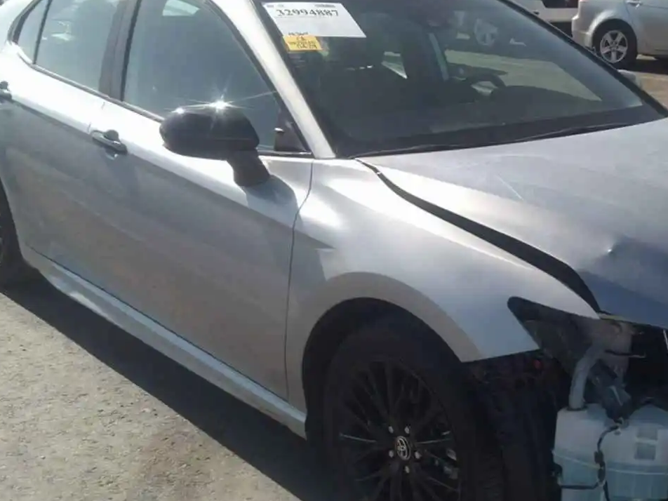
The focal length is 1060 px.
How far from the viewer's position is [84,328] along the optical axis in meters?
5.28

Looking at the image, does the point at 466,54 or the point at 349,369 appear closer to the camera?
the point at 349,369

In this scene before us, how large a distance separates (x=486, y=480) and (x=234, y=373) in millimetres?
1242

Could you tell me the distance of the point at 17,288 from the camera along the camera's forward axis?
5.74m

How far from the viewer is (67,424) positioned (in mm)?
4285

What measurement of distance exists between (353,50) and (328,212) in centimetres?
85

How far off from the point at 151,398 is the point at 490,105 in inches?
73.7

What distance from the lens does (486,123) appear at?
3753mm

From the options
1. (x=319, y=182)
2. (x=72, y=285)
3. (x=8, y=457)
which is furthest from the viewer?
(x=72, y=285)

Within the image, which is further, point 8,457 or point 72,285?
point 72,285

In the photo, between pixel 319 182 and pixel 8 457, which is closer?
pixel 319 182

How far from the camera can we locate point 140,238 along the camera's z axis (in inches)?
161

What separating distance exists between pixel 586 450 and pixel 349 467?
3.06 feet

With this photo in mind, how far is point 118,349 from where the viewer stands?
502cm

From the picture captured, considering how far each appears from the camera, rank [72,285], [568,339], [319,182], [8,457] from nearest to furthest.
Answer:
1. [568,339]
2. [319,182]
3. [8,457]
4. [72,285]

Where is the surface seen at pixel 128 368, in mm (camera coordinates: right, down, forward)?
(-918, 529, 4813)

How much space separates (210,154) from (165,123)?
183 mm

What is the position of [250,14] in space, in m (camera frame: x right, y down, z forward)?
(-0.29, -0.84, 3.84)

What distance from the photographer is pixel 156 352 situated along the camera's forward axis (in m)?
4.96

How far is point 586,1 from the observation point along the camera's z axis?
630 inches

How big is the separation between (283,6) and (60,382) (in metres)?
1.92

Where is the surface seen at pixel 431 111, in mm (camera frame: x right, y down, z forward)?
(348, -493, 3764)

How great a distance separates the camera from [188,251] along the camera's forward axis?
3.83m
